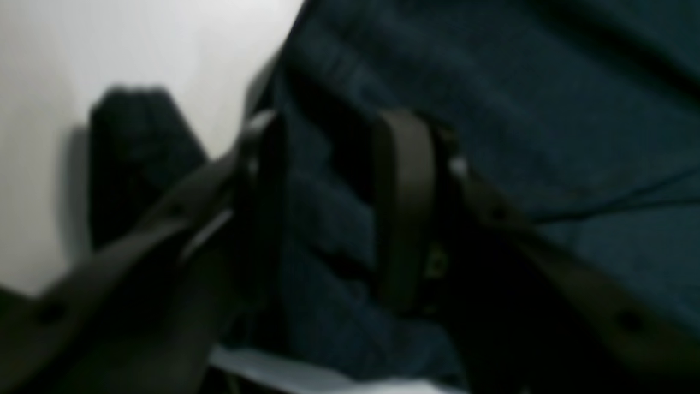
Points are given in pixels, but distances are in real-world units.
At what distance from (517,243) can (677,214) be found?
222 mm

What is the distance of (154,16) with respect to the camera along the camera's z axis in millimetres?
132

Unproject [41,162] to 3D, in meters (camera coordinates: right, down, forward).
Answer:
(-0.083, -0.009, 0.123)

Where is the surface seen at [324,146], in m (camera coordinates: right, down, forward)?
(-0.009, -0.017, 0.155)

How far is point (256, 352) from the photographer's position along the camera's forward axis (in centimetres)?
14.8

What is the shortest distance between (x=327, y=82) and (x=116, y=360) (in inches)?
4.27

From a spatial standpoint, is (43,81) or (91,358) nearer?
(91,358)

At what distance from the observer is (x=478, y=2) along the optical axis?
18.5 centimetres

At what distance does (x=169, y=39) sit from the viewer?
13.4 cm

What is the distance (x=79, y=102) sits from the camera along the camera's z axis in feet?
0.41

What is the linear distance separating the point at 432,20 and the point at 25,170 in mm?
143

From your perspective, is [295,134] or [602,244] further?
[602,244]

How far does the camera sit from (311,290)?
14.6cm

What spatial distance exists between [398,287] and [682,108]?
24.0 cm

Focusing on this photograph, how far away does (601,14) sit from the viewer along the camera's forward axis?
21.1 centimetres

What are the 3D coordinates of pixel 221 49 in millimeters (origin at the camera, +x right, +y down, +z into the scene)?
(-40, -46, 141)

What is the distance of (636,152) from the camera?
241 mm

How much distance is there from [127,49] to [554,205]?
185 millimetres

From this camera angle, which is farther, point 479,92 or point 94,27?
point 479,92

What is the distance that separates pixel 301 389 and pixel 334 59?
0.11 m

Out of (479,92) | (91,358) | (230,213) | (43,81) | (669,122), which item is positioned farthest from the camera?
(669,122)

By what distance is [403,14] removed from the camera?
169mm

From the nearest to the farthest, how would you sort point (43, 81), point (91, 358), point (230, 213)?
point (91, 358), point (230, 213), point (43, 81)
